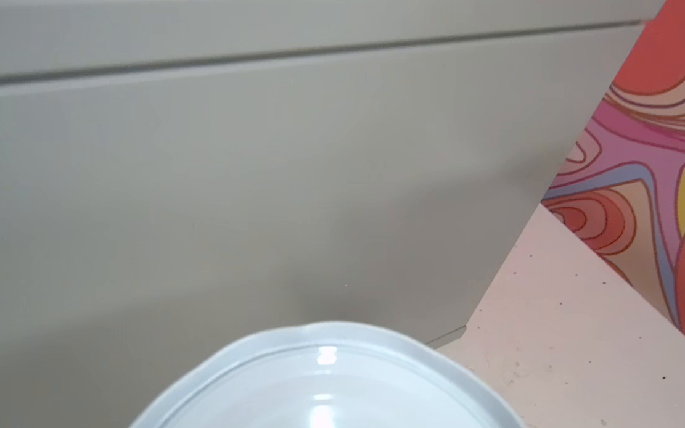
(1) what depth is the surface at (525, 111) at
Answer in a sentence.
Solution: The surface at (525, 111) sits about 26.8 cm away.
(2) How far is it from the surface at (135, 148) over to the surface at (525, 111)? Tell me briefly.
Solution: About 22.3 cm.
(3) whats closer to the camera the surface at (561, 251) or the surface at (182, 39)
Answer in a sentence.
Solution: The surface at (182, 39) is in front.
(4) Give me the depth of the surface at (140, 351). Tell me briefly.
Solution: Somewhere near 22.4 cm.
(5) How far would I have to move to get from the surface at (144, 29) to the surface at (549, 317) in a straight line? Tell me briefly.
Solution: Roughly 54.6 cm.
(6) Camera-to-surface at (549, 317) range? Answer in a sentence.
Solution: Its depth is about 53.2 cm.
(7) Camera-to-surface at (135, 148) range? Answer in a sentence.
Solution: Its depth is about 15.6 cm.
(8) How far is the surface at (144, 29) from me, looking through this camera? Tell me briefly.
Solution: Roughly 13.6 cm.
